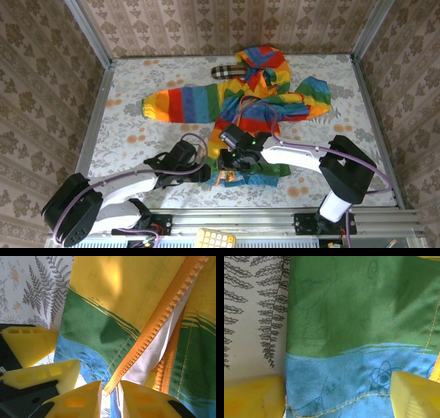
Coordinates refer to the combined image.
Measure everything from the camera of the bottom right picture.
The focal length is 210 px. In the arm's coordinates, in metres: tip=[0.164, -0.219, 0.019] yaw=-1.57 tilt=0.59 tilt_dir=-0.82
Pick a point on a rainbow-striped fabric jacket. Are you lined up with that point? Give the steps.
Rainbow-striped fabric jacket: at (364, 284)
Going straight down, the gripper lands at: (336, 381)
Error right in the picture ≈ 0.012 m
Error up in the picture ≈ 0.043 m
Picture right, in the arm's axes = (cos(yaw), sin(yaw)) = (cos(-1.57), sin(-1.57)) = (0.001, -1.000)
Picture up, in the arm's axes = (-sin(yaw), cos(yaw)) = (1.000, 0.001)
Move = error right * picture right + error up * picture up = 0.012 * (0.001, -1.000) + 0.043 * (1.000, 0.001) = (0.043, -0.012) m
Goal = tip + move = (0.164, -0.219) + (0.043, -0.012) = (0.207, -0.231) m
Length of the move = sqrt(0.043^2 + (-0.012)^2) = 0.045 m
Lined up (within 0.02 m)? 0.045 >= 0.02, so no
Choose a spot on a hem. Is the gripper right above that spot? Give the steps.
Hem: at (336, 409)
Going straight down, the gripper lands at: (336, 381)
Error right in the picture ≈ 0.001 m
Error up in the picture ≈ -0.015 m
Picture right, in the arm's axes = (cos(yaw), sin(yaw)) = (cos(-1.57), sin(-1.57)) = (0.001, -1.000)
Picture up, in the arm's axes = (-sin(yaw), cos(yaw)) = (1.000, 0.001)
Move = error right * picture right + error up * picture up = 0.001 * (0.001, -1.000) + (-0.015) * (1.000, 0.001) = (-0.015, -0.001) m
Goal = tip + move = (0.164, -0.219) + (-0.015, -0.001) = (0.149, -0.220) m
Length of the move = sqrt((-0.015)^2 + (-0.001)^2) = 0.015 m
Lined up (within 0.02 m)? 0.015 < 0.02, so yes
